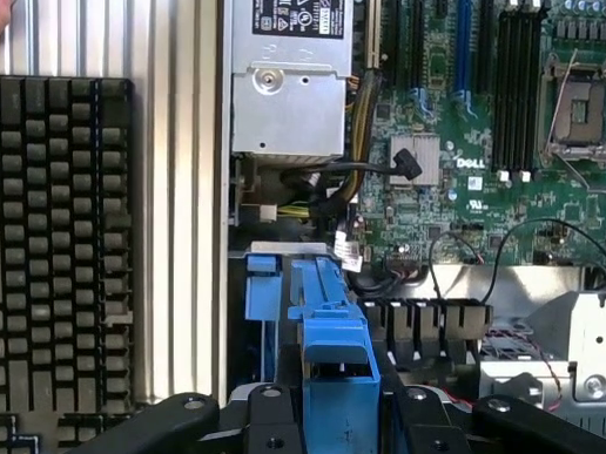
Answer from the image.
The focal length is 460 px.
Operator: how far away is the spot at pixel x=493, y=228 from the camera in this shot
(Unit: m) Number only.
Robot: 0.431
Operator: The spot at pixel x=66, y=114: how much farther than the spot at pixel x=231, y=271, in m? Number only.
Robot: 0.100
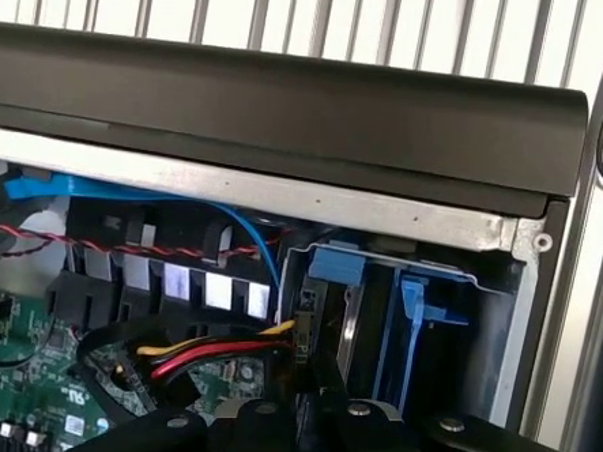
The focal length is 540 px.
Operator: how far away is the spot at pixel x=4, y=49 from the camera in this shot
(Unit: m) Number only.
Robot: 0.174
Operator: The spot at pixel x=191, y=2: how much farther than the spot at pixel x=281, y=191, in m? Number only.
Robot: 0.185
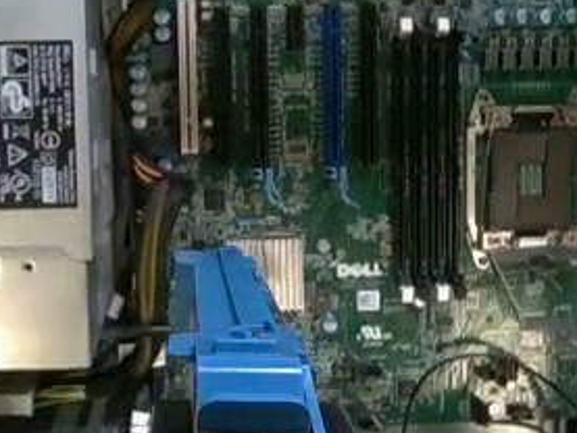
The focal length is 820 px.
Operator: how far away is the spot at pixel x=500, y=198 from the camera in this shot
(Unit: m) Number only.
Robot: 0.494
